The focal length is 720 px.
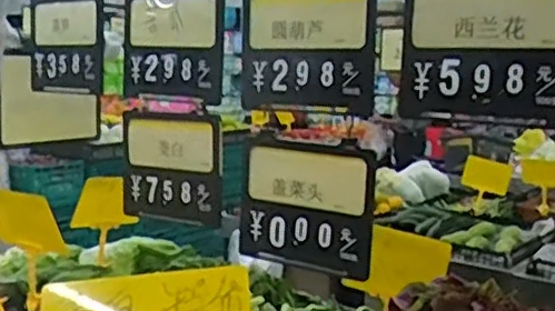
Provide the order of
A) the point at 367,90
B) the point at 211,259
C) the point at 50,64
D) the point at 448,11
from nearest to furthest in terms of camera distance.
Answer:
the point at 448,11, the point at 367,90, the point at 50,64, the point at 211,259

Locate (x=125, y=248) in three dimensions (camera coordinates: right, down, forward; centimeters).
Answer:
(-49.4, 30.1, 232.0)

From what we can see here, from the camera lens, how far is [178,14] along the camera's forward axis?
1.29 meters

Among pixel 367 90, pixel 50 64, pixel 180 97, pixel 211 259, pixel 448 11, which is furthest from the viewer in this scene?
pixel 211 259

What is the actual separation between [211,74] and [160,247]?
1177mm

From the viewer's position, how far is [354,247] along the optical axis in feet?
3.54

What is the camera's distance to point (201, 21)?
126.1 centimetres

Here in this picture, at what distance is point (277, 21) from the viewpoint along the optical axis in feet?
3.79

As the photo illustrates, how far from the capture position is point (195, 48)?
126.7 cm

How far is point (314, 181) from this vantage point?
1.11 meters

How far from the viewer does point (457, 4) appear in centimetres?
98.2

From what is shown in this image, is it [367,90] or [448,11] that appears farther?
[367,90]

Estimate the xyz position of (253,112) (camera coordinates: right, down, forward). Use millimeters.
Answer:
(-40, -70, 1178)

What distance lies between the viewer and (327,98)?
1085 mm

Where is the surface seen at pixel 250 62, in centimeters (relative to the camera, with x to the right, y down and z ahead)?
(-4.4, -15.4, 118.5)

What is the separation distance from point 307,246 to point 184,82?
382mm

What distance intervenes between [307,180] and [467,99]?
28.6 centimetres

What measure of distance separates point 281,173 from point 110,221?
0.95m

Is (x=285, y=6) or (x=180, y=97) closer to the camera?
(x=285, y=6)

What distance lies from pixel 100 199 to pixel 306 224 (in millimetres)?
1009

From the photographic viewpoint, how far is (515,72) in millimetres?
947

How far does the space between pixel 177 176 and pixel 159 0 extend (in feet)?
1.06

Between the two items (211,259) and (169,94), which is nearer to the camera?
(169,94)
